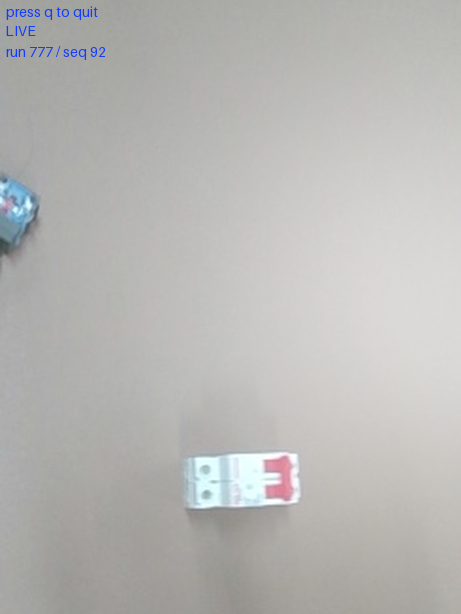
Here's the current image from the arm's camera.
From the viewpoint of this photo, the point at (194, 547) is 52 centimeters away.
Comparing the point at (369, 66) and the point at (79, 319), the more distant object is the point at (369, 66).
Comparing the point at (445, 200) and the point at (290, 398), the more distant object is the point at (445, 200).
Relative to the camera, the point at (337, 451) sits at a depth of 58 centimeters.
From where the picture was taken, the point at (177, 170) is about 59 centimeters away.
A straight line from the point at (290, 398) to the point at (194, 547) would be 14 centimeters long.
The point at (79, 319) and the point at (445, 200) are 35 centimeters apart.
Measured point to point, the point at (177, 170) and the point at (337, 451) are 25 centimeters apart.
